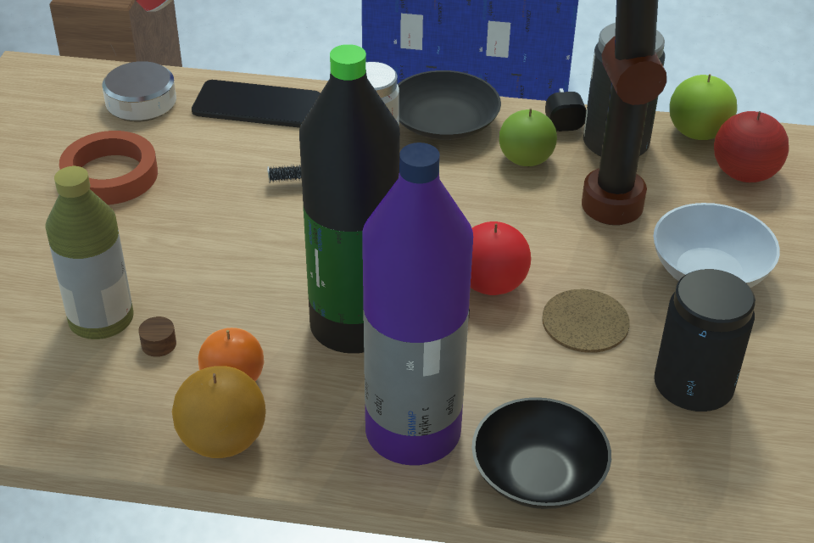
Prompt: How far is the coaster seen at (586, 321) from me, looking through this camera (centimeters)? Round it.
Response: About 125 cm

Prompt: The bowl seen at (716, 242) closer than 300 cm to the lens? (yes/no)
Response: Yes

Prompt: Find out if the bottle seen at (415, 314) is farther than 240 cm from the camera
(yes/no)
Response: No

